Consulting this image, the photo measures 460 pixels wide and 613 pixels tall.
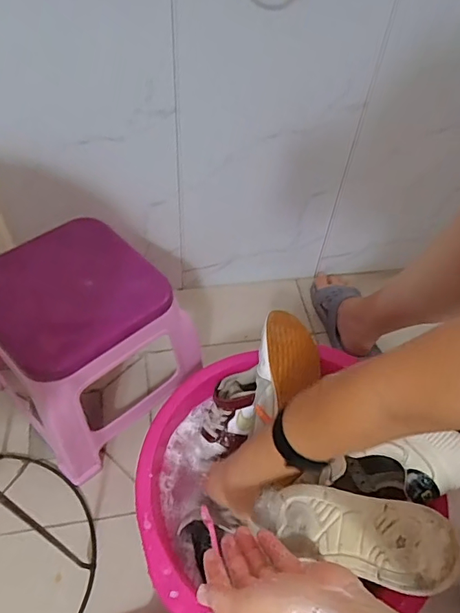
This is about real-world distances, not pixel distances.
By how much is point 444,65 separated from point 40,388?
0.77m

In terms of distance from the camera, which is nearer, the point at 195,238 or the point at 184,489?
the point at 184,489

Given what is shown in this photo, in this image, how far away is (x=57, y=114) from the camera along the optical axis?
0.69 meters

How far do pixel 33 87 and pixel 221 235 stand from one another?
15.46 inches

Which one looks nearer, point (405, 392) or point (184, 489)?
point (405, 392)

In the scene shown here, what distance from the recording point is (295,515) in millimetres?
570

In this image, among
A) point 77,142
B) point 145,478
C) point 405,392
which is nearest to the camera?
point 405,392

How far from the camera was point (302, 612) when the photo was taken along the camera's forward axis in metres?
0.28

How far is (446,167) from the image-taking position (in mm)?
888

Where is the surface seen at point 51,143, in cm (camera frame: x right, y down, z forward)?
(-26.8, -24.2, 72.3)

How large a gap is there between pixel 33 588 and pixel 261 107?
0.80 meters

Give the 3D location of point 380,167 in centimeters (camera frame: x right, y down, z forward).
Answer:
(27.8, -25.2, 86.7)

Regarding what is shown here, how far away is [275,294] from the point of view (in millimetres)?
1049

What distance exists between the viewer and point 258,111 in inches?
29.46

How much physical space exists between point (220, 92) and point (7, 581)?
76.9 cm

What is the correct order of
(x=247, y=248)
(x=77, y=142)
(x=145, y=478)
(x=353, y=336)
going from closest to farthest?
(x=145, y=478) < (x=77, y=142) < (x=353, y=336) < (x=247, y=248)

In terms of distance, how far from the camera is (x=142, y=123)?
711 mm

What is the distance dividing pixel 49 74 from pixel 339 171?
48.4 centimetres

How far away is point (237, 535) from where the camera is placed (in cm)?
42.0

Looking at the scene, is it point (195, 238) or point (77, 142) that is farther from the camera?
point (195, 238)

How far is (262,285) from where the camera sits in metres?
1.03

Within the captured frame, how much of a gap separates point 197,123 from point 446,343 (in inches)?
21.46

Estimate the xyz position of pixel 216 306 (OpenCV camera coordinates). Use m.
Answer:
(-0.028, 0.004, 1.019)
